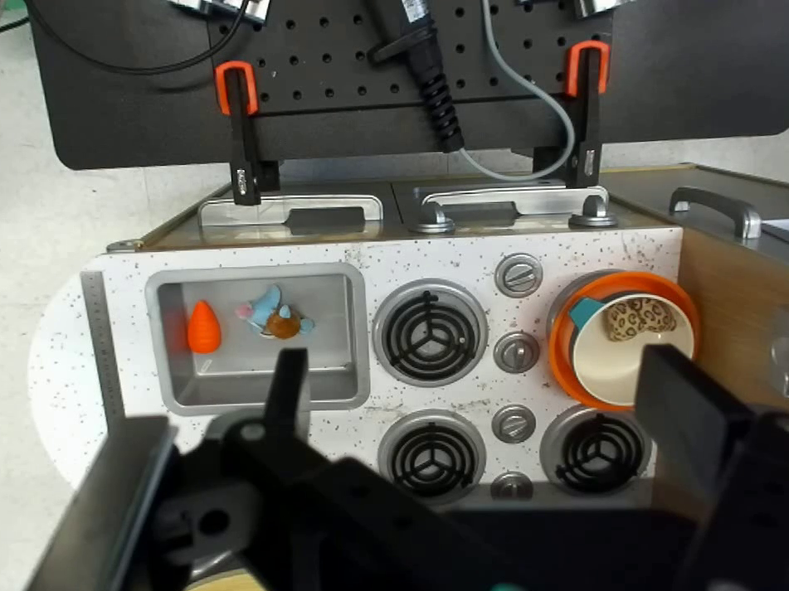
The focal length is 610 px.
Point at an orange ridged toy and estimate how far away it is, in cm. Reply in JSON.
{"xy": [202, 328], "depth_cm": 81.0}
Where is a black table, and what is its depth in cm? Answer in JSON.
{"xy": [132, 107], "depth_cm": 54.1}
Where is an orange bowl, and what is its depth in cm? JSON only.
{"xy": [560, 356], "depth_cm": 66.5}
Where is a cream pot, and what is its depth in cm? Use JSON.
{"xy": [610, 372], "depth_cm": 67.5}
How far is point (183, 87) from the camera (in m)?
0.536
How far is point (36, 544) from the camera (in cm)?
154.0
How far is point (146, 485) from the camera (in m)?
0.097
